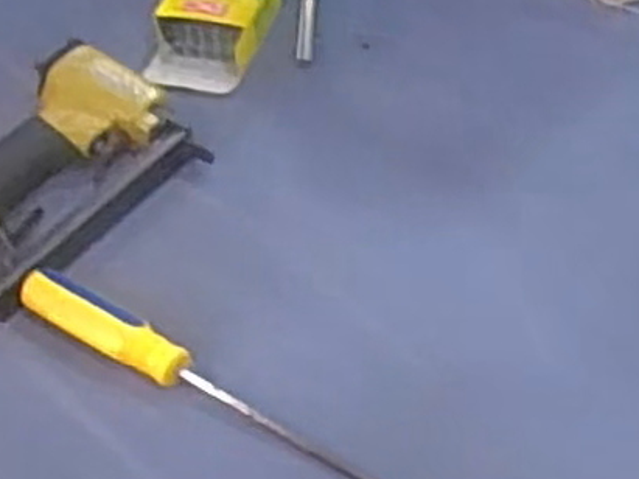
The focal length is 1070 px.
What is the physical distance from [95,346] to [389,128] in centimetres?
26.1

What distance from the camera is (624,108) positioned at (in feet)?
2.541

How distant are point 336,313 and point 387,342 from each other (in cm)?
3.9

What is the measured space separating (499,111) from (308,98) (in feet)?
0.477

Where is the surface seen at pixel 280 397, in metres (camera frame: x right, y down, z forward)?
(-0.021, 0.091, 0.629)

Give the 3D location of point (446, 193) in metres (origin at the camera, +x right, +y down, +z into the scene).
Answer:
(0.088, -0.031, 0.726)

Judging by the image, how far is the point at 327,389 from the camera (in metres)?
0.628

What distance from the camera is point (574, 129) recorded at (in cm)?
76.2

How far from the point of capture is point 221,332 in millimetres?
660

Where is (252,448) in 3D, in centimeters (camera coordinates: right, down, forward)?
(-3.6, 11.7, 60.9)

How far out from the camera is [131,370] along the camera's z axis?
2.135ft

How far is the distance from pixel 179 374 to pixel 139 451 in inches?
2.03

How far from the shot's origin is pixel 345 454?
602mm

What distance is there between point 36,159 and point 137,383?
19.8 cm

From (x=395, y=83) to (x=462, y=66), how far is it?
0.053 m

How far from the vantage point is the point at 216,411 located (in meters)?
0.628

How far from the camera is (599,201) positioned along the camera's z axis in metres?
0.719

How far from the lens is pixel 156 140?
768 mm
